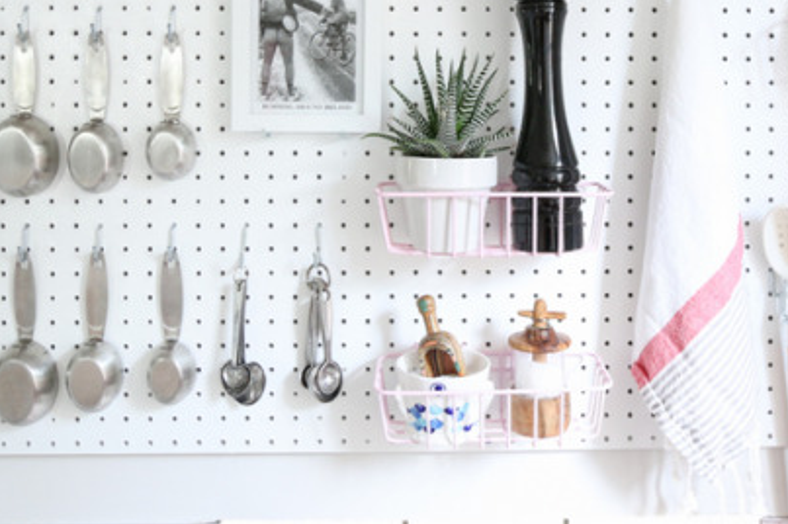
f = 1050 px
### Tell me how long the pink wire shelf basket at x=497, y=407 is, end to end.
approx. 22.5cm

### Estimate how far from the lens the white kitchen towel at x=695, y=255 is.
approx. 105.7cm

